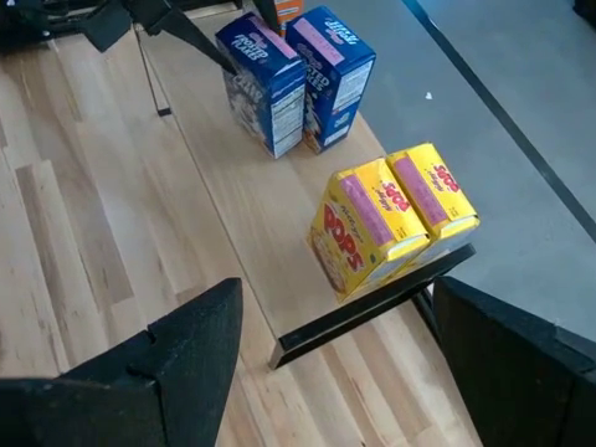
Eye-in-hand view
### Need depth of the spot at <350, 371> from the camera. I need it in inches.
around 19.3in

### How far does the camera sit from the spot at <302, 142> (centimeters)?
around 43.8cm

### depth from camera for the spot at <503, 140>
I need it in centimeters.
around 182.0cm

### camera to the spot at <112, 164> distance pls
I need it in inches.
around 22.3in

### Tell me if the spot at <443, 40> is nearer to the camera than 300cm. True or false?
true

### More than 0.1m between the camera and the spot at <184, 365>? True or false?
false

